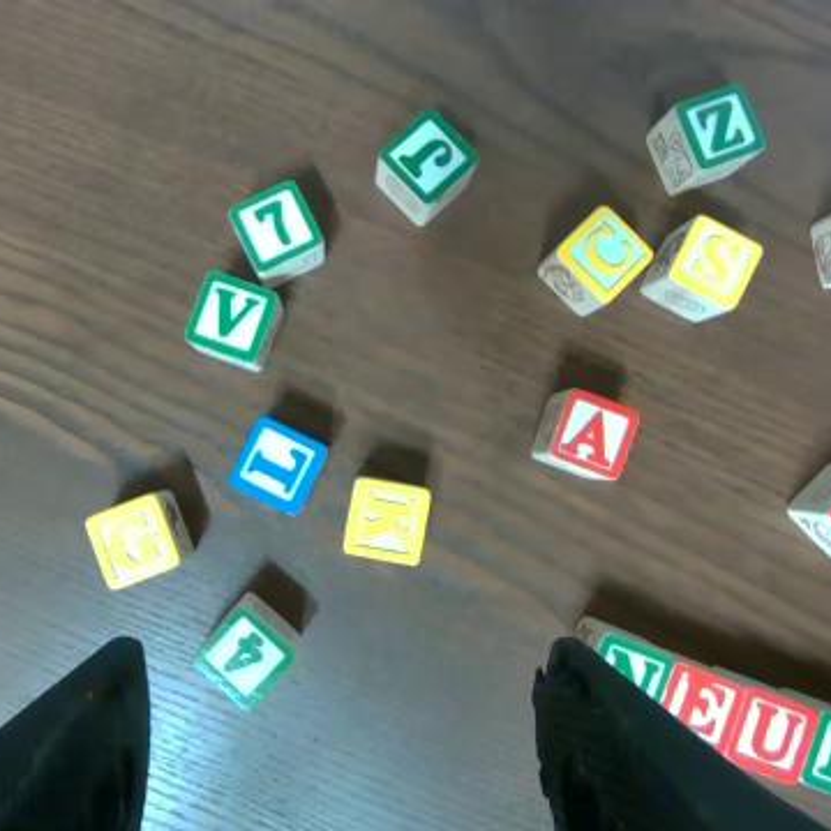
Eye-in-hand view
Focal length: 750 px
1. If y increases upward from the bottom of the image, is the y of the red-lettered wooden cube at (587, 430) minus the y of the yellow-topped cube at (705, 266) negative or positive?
negative
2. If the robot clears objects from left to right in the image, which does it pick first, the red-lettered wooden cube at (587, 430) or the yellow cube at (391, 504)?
the yellow cube
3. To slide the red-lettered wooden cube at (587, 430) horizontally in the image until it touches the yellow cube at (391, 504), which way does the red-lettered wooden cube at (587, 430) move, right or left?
left
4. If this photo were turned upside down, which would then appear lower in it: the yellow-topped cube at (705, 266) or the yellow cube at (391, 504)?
the yellow-topped cube
